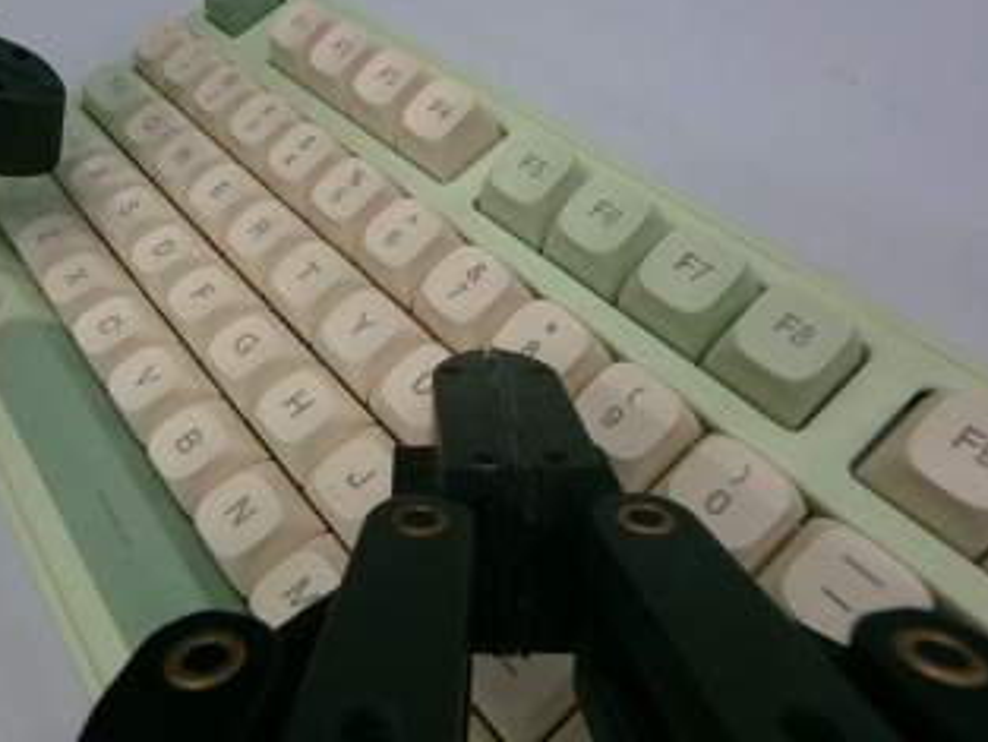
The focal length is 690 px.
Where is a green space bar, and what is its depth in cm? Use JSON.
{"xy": [156, 576], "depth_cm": 11.5}
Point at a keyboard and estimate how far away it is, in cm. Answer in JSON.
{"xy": [310, 222], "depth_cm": 15.3}
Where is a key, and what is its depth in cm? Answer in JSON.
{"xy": [961, 465], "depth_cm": 9.2}
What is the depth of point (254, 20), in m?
0.20
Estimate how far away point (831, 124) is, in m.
0.18
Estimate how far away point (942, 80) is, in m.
0.18
